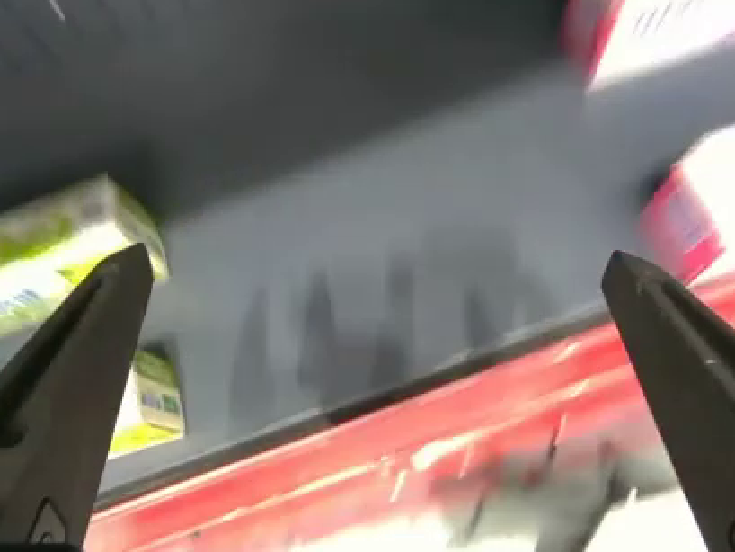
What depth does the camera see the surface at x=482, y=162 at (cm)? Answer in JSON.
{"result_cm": 33.4}
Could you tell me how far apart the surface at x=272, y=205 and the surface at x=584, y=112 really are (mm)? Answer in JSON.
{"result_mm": 183}
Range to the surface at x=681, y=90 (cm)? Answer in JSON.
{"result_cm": 33.4}
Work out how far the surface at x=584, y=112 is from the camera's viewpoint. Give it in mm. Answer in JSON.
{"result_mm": 337}
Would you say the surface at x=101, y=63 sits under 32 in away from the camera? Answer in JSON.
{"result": true}
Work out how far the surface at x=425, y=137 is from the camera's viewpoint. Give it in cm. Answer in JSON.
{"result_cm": 34.3}
